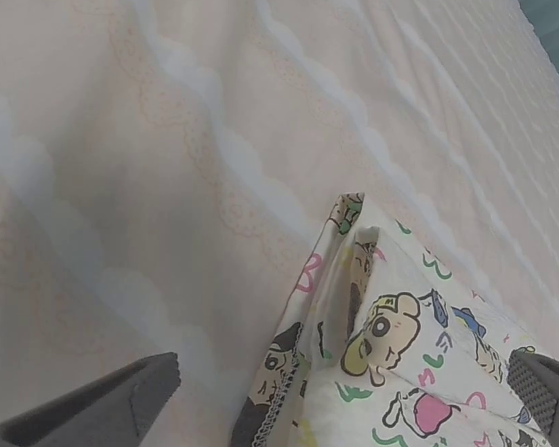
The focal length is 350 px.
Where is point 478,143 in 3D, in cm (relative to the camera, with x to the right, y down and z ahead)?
(19.3, -7.7, 30.1)

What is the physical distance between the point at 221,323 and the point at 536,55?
1022 mm

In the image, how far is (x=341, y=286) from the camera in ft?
0.495

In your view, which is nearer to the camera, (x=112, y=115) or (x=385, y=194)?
(x=112, y=115)

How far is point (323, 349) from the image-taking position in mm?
133

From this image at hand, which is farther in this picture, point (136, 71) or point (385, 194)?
point (385, 194)

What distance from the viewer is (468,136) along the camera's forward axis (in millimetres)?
292

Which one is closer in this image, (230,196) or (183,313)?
(183,313)

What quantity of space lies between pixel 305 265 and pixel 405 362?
6.2 cm

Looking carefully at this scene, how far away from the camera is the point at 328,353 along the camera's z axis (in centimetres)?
13.0

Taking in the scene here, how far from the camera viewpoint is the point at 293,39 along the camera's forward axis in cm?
18.6

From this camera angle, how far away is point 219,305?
0.133m

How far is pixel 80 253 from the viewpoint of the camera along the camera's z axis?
10.9 cm

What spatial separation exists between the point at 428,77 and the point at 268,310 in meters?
0.247

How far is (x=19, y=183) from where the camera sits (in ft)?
0.330

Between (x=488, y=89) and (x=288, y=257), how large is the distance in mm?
380

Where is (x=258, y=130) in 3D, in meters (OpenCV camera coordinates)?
(-0.010, -0.043, 0.161)

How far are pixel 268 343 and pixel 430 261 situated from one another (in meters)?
0.106

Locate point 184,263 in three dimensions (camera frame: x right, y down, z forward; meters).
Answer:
(-0.035, 0.015, 0.130)

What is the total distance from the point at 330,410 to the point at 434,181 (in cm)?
17.6

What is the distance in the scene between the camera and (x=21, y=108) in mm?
103

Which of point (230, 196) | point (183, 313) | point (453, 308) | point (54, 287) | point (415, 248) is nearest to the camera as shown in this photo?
point (54, 287)

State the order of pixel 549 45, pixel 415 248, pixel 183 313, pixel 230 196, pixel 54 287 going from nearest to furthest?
pixel 54 287 → pixel 183 313 → pixel 230 196 → pixel 415 248 → pixel 549 45
